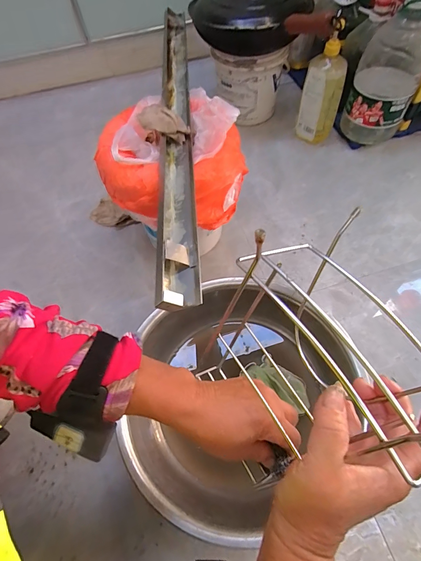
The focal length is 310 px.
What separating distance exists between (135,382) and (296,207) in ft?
2.21

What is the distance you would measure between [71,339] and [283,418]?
0.642 ft

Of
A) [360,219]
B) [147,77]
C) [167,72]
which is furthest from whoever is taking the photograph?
[147,77]

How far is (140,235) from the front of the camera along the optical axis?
0.78 metres

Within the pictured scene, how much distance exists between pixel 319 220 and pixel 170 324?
18.18 inches

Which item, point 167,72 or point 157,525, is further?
point 167,72

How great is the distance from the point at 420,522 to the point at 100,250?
792mm

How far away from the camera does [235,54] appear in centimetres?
80.9

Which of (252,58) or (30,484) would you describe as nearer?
(30,484)

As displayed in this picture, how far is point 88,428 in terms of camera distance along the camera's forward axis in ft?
0.89

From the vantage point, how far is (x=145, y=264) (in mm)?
739

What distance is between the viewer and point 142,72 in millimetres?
1169

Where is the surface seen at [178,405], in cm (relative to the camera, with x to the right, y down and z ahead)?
(-2.7, 10.6, 26.5)

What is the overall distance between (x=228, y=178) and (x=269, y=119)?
1.930 ft

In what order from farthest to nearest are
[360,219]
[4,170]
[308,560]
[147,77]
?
1. [147,77]
2. [4,170]
3. [360,219]
4. [308,560]

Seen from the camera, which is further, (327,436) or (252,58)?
(252,58)

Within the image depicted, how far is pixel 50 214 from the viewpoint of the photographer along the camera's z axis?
0.85 meters

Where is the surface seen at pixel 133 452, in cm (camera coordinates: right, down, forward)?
(-11.1, 24.8, 45.1)

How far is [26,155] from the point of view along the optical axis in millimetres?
989

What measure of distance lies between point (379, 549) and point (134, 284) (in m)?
0.62

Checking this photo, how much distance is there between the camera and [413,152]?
0.89 m

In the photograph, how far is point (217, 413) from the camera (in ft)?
0.88

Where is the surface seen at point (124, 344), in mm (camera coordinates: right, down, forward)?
(-78, 58, 283)
